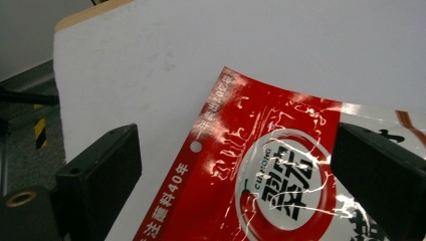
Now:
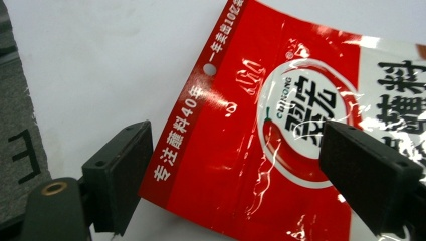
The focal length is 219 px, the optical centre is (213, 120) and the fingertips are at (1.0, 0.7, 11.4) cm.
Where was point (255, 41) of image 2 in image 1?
[240, 115]
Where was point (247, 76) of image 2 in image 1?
[230, 150]
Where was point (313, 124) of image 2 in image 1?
[289, 194]
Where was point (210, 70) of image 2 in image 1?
[196, 147]
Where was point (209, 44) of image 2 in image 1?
[197, 123]
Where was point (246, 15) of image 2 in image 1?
[233, 91]
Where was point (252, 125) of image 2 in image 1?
[230, 196]
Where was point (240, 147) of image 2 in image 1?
[217, 219]
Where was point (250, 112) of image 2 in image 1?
[229, 185]
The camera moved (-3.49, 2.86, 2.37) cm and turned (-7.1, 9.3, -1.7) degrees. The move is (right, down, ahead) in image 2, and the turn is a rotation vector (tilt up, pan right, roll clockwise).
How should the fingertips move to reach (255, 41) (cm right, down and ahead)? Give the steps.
Same point in image 1: (240, 115)
Lens distortion: small
With the camera's turn undone = (240, 115) rotated by (7.1, -9.3, 1.7) degrees = (205, 88)
Shift in x = 205 − 255 = -50 px
Pixels from centre = 205 − 213 = -8 px
Depth = (focal length × move right − pixels from centre × move ahead) ÷ shift = (219 × (-3.49) − (-8) × 2.37) ÷ (-50) = (-764.31 − (-18.96)) ÷ (-50) = -745.35 ÷ (-50) = 14.9 cm
Right of the camera = (x − centre x) × depth ÷ focal length = (255 − 213) × 14.9 ÷ 219 = 2.9 cm
Down from the camera = (y − centre y) × depth ÷ focal length = (41 − 120) × 14.9 ÷ 219 = -5.4 cm
From the fingertips = (right, down, depth) − fingertips = (2.9, -5.4, 14.9) − (1.0, 0.7, 11.4) = (1.9, -6.1, 3.5) cm
Between the fingers? no
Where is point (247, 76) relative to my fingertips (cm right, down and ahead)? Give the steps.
Same point in image 1: (230, 150)
Lens distortion: small
With the camera's turn undone = (230, 150) rotated by (7.1, -9.3, 1.7) degrees = (194, 123)
Shift in x = 194 − 247 = -53 px
Pixels from centre = 194 − 213 = -19 px
Depth = (focal length × move right − pixels from centre × move ahead) ÷ shift = (219 × (-3.49) − (-19) × 2.37) ÷ (-53) = (-764.31 − (-45.03)) ÷ (-53) = -719.28 ÷ (-53) = 13.6 cm
Right of the camera = (x − centre x) × depth ÷ focal length = (247 − 213) × 13.6 ÷ 219 = 2.1 cm
Down from the camera = (y − centre y) × depth ÷ focal length = (76 − 120) × 13.6 ÷ 219 = -2.7 cm
From the fingertips = (right, down, depth) − fingertips = (2.1, -2.7, 13.6) − (1.0, 0.7, 11.4) = (1.1, -3.4, 2.2) cm
Between the fingers? no
